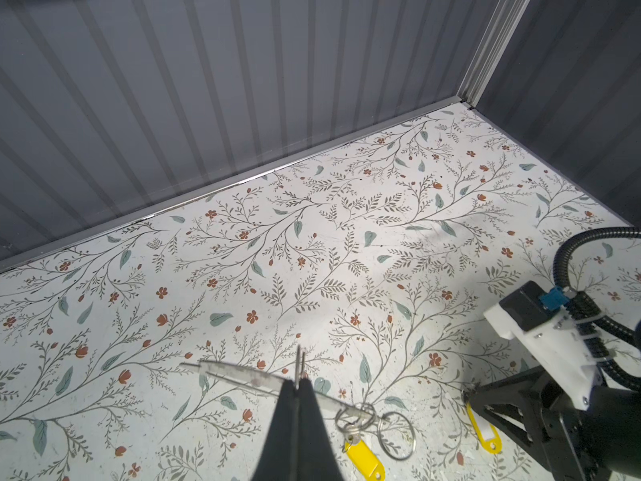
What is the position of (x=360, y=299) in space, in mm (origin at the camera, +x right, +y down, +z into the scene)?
(56, 80, 395)

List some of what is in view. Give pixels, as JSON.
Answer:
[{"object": "keyring", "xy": [365, 460]}]

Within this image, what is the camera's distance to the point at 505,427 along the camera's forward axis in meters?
0.295

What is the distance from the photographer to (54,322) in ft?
1.143

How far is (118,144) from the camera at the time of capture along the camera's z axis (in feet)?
1.271

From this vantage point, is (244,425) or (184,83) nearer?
(244,425)

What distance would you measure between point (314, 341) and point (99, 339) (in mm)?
294

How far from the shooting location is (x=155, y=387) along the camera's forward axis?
31.8cm

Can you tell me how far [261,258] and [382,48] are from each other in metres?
0.417

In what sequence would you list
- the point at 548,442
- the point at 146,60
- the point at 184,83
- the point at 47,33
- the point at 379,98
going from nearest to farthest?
the point at 548,442, the point at 47,33, the point at 146,60, the point at 184,83, the point at 379,98

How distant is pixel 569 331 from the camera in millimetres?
248

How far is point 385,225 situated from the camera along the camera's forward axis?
1.528ft

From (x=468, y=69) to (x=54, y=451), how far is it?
3.135ft

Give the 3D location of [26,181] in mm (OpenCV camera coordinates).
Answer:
(-433, -81, 357)

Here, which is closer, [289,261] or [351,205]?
[289,261]

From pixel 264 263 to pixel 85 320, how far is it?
26.4 cm

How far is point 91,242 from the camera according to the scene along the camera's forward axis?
41.7cm

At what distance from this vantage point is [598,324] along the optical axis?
0.796ft
